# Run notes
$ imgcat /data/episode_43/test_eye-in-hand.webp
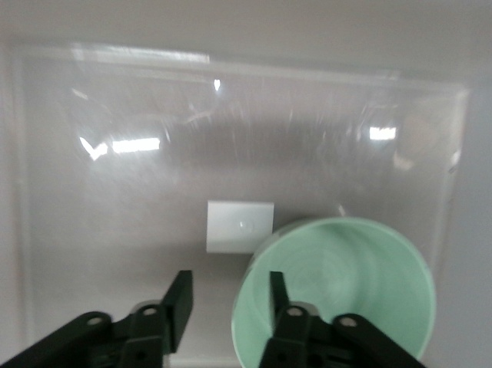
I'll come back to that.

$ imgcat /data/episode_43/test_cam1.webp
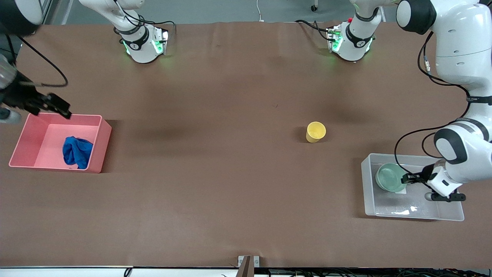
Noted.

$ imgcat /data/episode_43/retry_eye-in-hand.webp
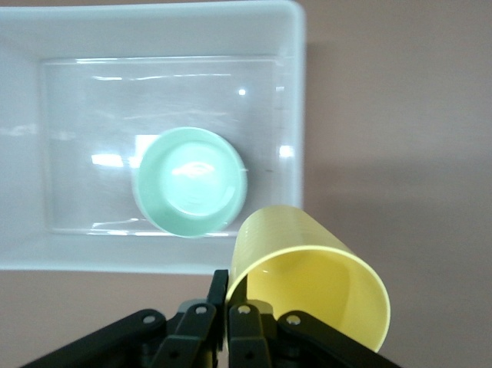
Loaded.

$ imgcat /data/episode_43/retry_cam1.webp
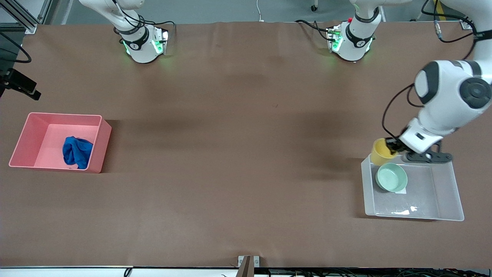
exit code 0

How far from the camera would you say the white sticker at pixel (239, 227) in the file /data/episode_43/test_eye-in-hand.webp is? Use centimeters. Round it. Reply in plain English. Seen from the camera, the white sticker at pixel (239, 227) in the file /data/episode_43/test_eye-in-hand.webp lies at a depth of 21 centimeters.
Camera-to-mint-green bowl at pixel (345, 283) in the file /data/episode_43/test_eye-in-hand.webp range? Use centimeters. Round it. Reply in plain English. From the lens, the mint-green bowl at pixel (345, 283) in the file /data/episode_43/test_eye-in-hand.webp is about 22 centimeters away.
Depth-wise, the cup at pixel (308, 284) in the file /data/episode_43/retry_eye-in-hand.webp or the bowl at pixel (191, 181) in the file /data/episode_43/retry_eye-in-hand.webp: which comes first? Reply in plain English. Comparing the cup at pixel (308, 284) in the file /data/episode_43/retry_eye-in-hand.webp with the bowl at pixel (191, 181) in the file /data/episode_43/retry_eye-in-hand.webp, the nearer to the camera is the cup.
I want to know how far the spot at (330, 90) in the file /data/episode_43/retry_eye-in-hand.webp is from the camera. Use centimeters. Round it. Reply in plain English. The spot at (330, 90) in the file /data/episode_43/retry_eye-in-hand.webp has a depth from the camera of 35 centimeters.
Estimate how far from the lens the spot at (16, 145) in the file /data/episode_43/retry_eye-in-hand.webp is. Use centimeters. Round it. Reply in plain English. The spot at (16, 145) in the file /data/episode_43/retry_eye-in-hand.webp lies at roughly 34 centimeters from the camera.
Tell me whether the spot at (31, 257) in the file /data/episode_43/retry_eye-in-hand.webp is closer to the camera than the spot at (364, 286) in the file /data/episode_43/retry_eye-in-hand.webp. no
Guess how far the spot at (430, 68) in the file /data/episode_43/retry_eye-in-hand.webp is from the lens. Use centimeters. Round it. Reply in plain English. Looking through the camera, the spot at (430, 68) in the file /data/episode_43/retry_eye-in-hand.webp is about 34 centimeters away.
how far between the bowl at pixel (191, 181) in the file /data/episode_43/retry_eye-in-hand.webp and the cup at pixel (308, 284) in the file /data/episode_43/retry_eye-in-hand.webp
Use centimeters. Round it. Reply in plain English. The direct distance between the bowl at pixel (191, 181) in the file /data/episode_43/retry_eye-in-hand.webp and the cup at pixel (308, 284) in the file /data/episode_43/retry_eye-in-hand.webp works out to 21 centimeters.
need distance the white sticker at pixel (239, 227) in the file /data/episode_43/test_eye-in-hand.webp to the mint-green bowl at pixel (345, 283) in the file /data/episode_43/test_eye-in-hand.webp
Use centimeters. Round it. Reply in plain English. The distance of the white sticker at pixel (239, 227) in the file /data/episode_43/test_eye-in-hand.webp from the mint-green bowl at pixel (345, 283) in the file /data/episode_43/test_eye-in-hand.webp is about 9 centimeters.
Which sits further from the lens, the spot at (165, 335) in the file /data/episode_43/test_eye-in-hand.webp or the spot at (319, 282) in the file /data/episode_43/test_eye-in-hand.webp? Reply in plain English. From the camera's viewpoint, the farther of the spot at (319, 282) in the file /data/episode_43/test_eye-in-hand.webp and the spot at (165, 335) in the file /data/episode_43/test_eye-in-hand.webp is the spot at (319, 282) in the file /data/episode_43/test_eye-in-hand.webp.
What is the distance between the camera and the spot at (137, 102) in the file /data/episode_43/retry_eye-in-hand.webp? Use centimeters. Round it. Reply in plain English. Relative to the camera, the spot at (137, 102) in the file /data/episode_43/retry_eye-in-hand.webp sits at a depth of 36 centimeters.
